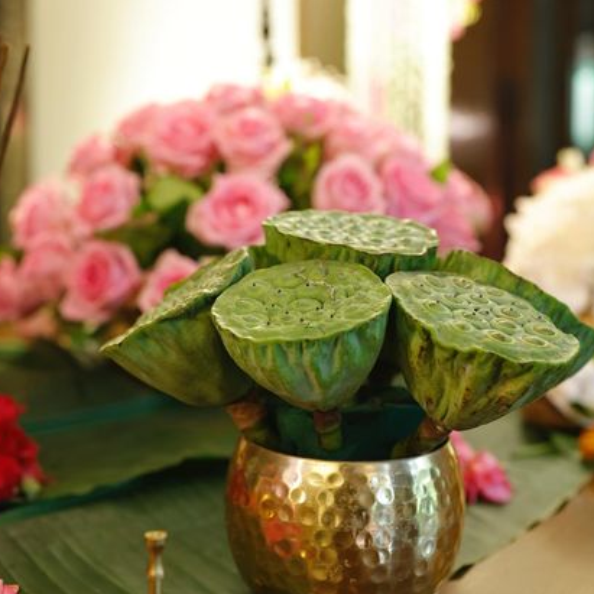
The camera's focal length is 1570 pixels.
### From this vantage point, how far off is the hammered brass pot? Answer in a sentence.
The depth is 72.8 centimetres.

